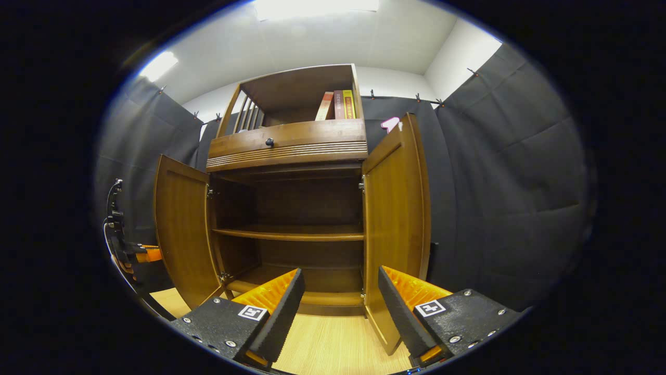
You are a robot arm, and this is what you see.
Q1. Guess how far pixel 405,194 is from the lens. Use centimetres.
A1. 21.0

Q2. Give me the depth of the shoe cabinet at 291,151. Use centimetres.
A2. 47.3

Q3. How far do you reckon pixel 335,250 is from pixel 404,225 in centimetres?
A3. 69.2

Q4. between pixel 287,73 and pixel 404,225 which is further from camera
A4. pixel 287,73

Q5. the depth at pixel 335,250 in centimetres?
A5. 82.9

